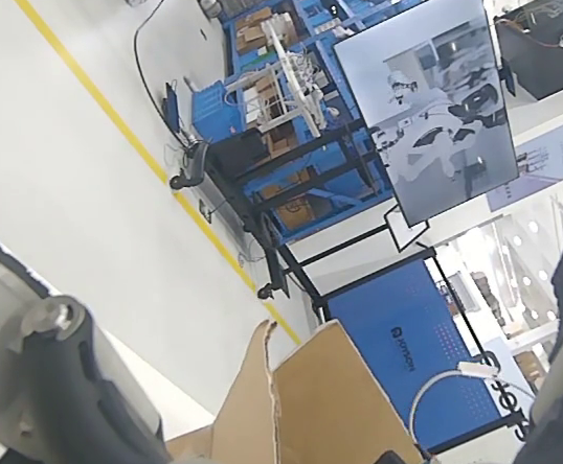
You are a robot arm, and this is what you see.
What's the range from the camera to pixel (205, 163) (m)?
2.97 metres
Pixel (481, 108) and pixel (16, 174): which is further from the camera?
pixel (481, 108)
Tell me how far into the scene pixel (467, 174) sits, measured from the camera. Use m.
2.48 metres
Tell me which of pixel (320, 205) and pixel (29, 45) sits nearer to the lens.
pixel (29, 45)
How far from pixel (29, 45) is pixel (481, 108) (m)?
1.93 metres
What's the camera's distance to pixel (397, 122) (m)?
2.24 metres
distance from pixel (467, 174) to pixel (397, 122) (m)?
0.53 metres
